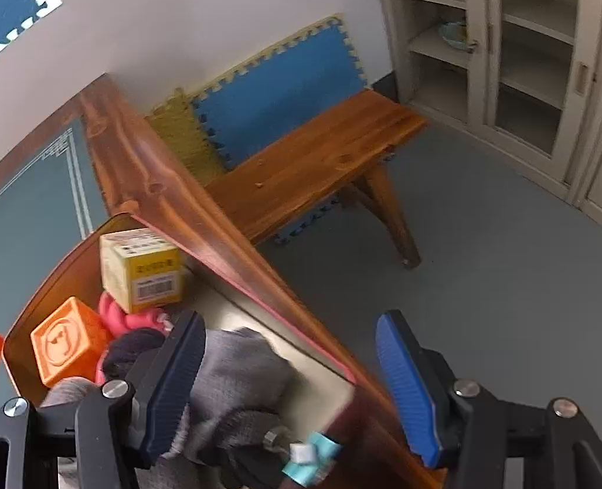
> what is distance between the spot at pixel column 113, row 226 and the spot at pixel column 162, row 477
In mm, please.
about 209 mm
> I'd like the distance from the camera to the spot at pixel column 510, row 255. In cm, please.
about 100 cm
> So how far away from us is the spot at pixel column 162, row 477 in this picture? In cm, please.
about 16 cm
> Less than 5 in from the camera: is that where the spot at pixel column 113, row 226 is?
no
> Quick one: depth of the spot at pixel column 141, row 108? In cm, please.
about 85 cm
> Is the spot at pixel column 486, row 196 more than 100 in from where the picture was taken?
no
